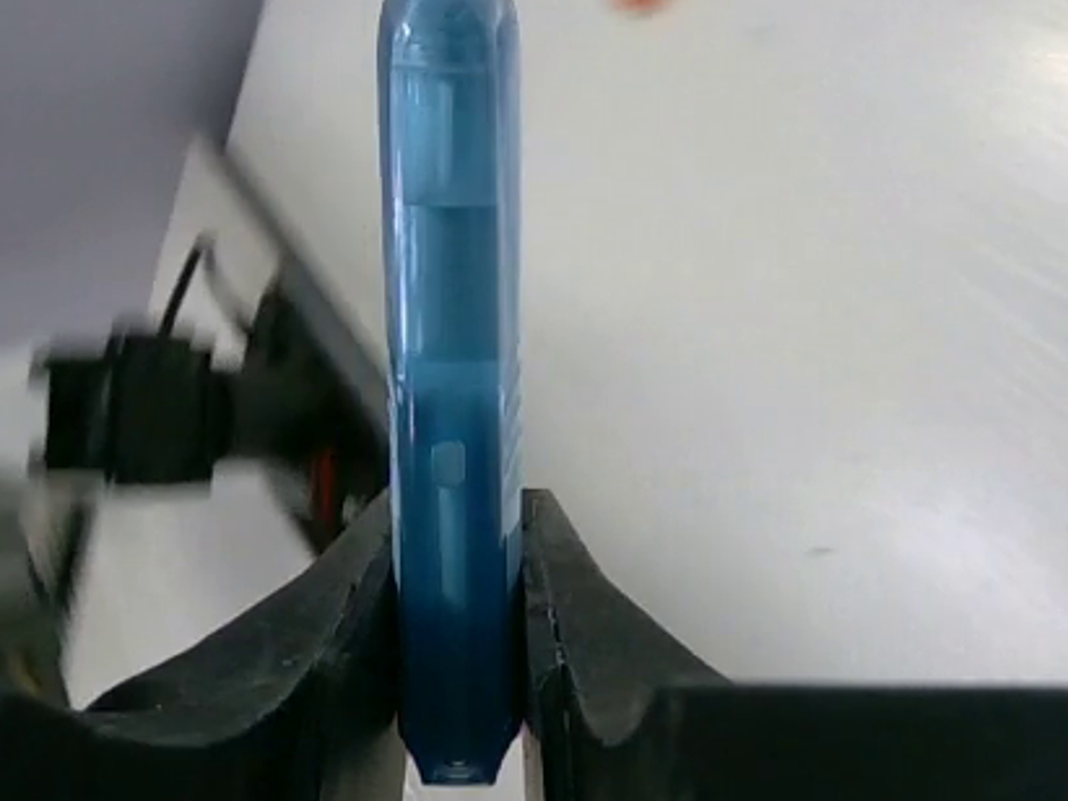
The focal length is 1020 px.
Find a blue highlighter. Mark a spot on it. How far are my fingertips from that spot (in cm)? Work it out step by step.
Where the fingertips would meet: pixel (468, 509), depth ≈ 14.9 cm
Blue highlighter: pixel (450, 334), depth ≈ 9.2 cm
Forward = object depth - fingertip depth = 9.2 - 14.9 = -5.7 cm
Right of the fingertips ≈ 0.1 cm
Down from the fingertips ≈ -2.3 cm
Distance = sqrt(forward^2 + right^2 + down^2) = sqrt((-5.7)^2 + 0.1^2 + (-2.3)^2) = 6.1 cm
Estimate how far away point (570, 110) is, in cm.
43.6
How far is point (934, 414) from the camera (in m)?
0.299
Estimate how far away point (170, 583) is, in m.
0.801
